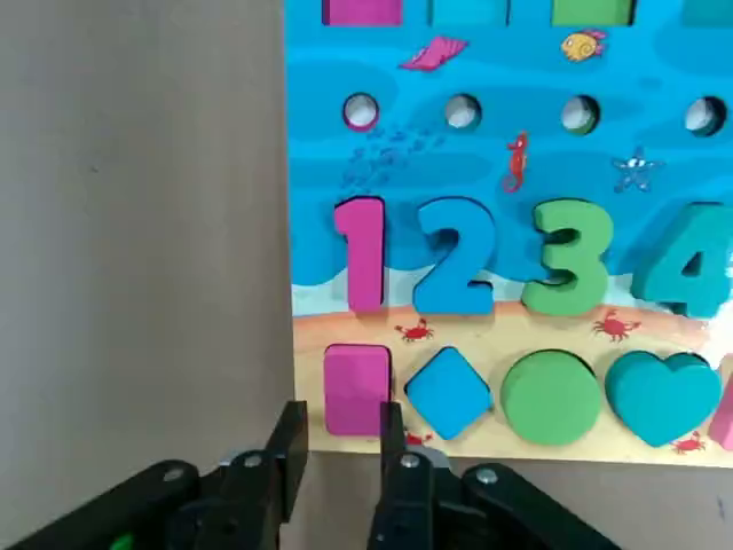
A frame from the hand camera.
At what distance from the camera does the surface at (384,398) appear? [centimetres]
around 16.1 centimetres
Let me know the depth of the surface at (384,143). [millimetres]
around 145 millimetres
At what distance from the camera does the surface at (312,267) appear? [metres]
around 0.156 metres
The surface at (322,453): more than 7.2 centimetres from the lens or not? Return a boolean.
true
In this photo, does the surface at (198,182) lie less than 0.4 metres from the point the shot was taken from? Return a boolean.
true
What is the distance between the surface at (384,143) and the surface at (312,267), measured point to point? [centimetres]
around 4.8 centimetres
